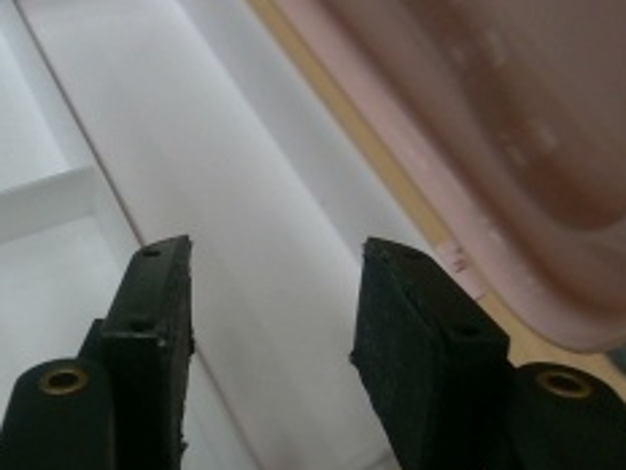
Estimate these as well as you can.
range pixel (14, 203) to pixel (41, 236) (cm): 1.7
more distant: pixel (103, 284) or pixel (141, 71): pixel (141, 71)
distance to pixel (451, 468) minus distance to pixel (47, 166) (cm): -10.8
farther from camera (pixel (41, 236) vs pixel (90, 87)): pixel (90, 87)
